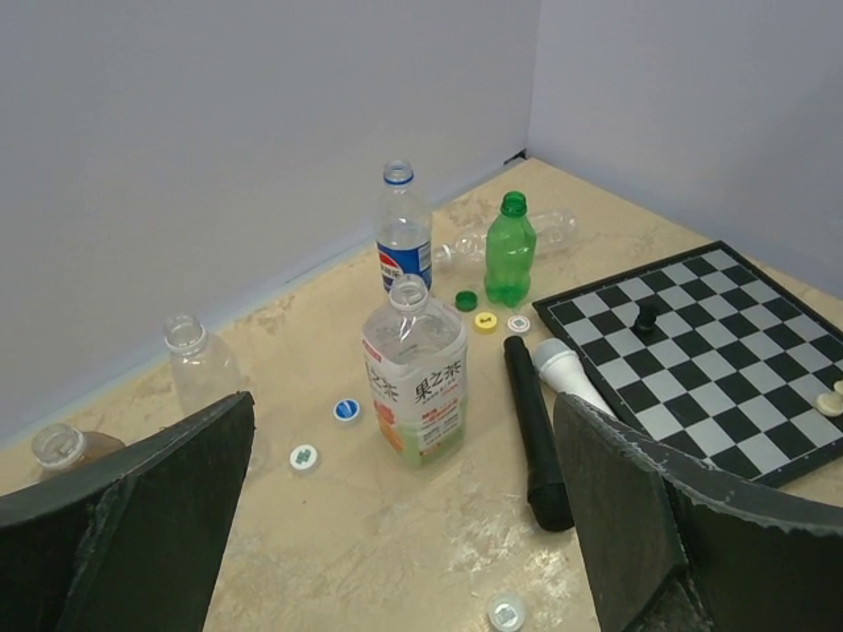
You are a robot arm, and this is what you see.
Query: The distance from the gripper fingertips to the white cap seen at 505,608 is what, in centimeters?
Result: 37.8 cm
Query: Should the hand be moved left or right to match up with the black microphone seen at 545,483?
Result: right
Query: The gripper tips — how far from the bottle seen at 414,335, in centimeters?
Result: 27.2 cm
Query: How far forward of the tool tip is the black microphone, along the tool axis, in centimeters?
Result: 12.1 cm
